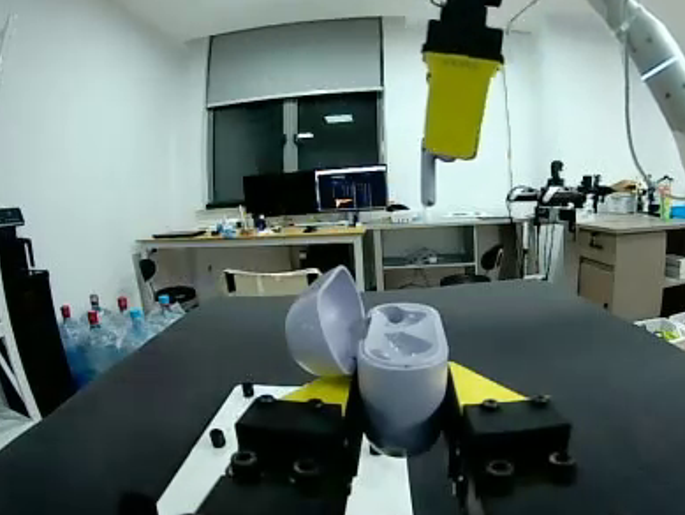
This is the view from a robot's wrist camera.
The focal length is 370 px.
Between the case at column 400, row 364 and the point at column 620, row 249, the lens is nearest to the case at column 400, row 364.
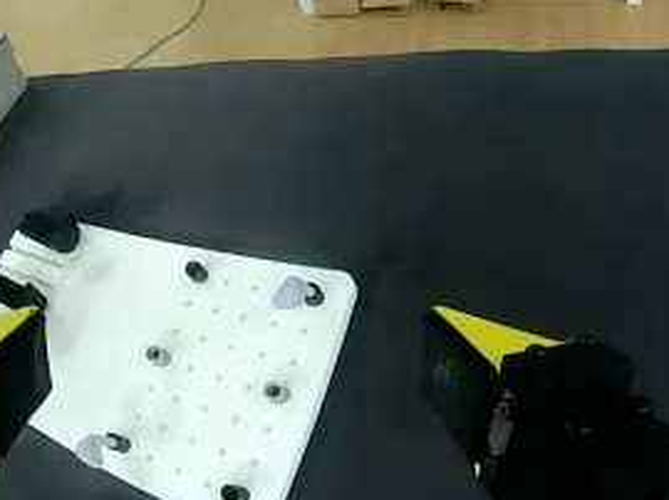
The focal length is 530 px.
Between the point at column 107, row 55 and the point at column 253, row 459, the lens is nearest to the point at column 253, row 459.
